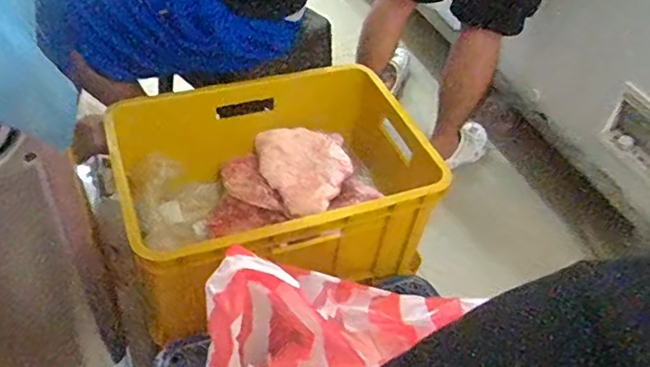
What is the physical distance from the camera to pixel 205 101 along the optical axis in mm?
1106

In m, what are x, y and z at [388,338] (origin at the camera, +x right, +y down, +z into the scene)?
(0.081, 0.199, 0.726)

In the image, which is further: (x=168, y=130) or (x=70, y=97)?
(x=168, y=130)

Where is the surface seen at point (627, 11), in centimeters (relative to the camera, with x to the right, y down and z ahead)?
(61.4, -35.0, 114.7)

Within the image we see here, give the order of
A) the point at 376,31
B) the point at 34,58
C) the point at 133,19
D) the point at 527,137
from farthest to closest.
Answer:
the point at 376,31 → the point at 527,137 → the point at 133,19 → the point at 34,58

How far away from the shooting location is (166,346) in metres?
0.894

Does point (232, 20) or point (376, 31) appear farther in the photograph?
point (376, 31)

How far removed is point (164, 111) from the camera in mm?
1078

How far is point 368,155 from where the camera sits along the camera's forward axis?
1174 mm

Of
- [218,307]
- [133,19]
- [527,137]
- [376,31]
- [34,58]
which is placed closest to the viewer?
[34,58]

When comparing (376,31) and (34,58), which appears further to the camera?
(376,31)

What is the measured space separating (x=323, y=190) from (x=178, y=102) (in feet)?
1.113

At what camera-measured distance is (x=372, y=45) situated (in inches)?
76.09

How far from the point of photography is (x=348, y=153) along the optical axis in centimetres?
107.5

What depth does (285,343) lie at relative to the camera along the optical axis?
1.773 feet

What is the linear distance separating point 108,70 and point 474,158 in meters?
1.031

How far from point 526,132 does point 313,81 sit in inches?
29.53

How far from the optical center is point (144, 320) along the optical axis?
0.913 m

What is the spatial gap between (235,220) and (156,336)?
26.0cm

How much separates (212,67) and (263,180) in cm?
25.1

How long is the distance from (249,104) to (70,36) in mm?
370

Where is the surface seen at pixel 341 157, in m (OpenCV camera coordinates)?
(0.031, -0.049, 1.067)

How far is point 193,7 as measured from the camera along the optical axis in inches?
39.71
